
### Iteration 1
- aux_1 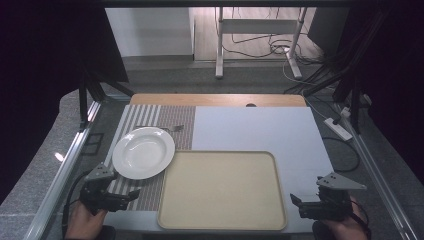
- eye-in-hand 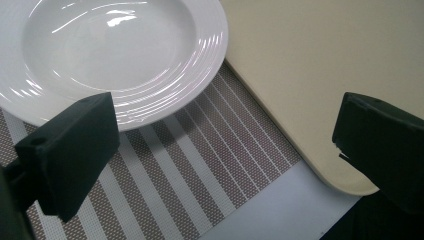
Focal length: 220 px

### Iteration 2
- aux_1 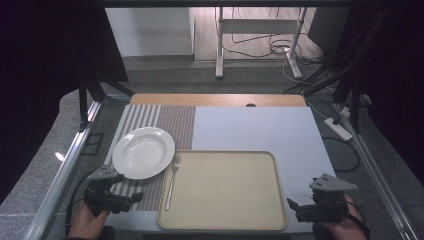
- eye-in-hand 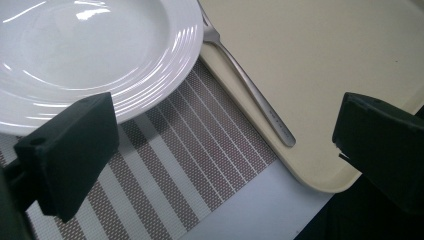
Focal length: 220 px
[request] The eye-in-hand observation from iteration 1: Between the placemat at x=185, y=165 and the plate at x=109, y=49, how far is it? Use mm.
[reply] 139 millimeters
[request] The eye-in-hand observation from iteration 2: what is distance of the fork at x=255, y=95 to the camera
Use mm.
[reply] 215 millimeters
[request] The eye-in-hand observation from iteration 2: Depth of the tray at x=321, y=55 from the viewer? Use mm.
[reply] 260 millimeters
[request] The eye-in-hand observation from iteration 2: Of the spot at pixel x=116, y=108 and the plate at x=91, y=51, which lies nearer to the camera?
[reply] The spot at pixel x=116, y=108
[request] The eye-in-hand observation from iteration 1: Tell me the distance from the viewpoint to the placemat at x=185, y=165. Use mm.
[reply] 183 millimeters
